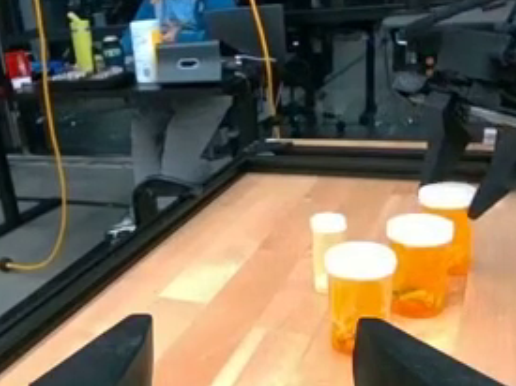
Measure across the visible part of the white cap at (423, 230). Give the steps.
True span ~ 4.5 cm
Edges: (387, 230), (453, 230)
Span in the image = 453 - 387 = 66 px
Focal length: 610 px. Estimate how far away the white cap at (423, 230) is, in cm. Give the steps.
Depth = focal length * true span / span in the image = 610 * 4.5 / 66 = 41.6 cm
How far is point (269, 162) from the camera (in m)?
0.818
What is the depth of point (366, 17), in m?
3.002
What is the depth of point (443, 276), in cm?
43.4
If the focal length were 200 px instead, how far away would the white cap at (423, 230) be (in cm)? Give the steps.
Depth = focal length * true span / span in the image = 200 * 4.5 / 66 = 13.6 cm
